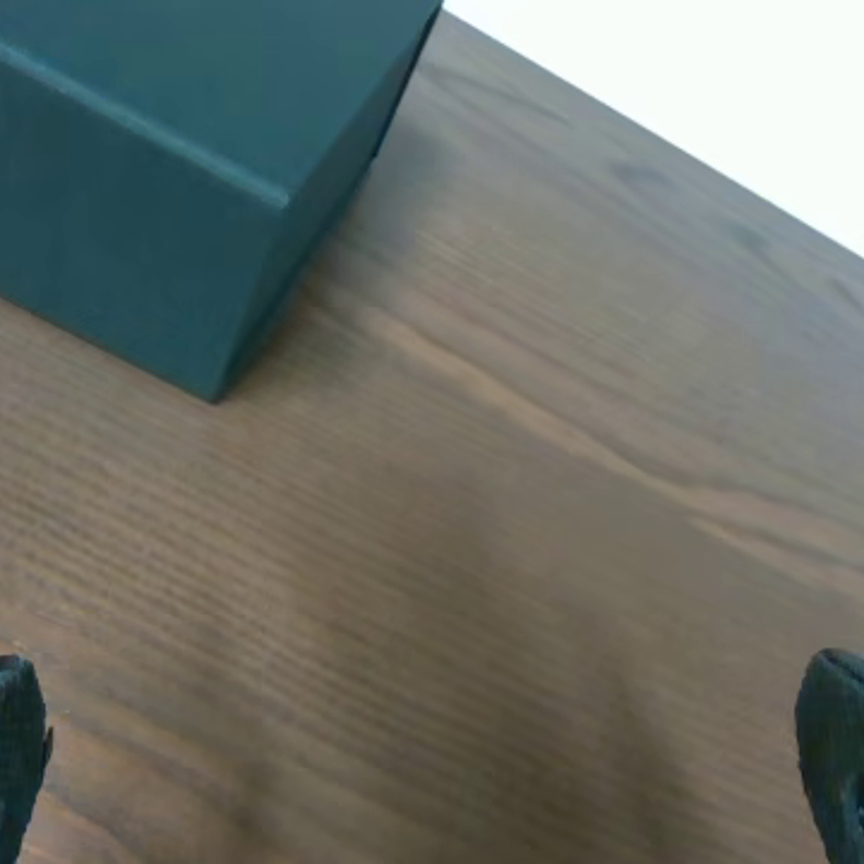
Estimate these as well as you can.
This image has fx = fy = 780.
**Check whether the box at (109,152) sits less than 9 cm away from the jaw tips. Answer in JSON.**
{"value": false}

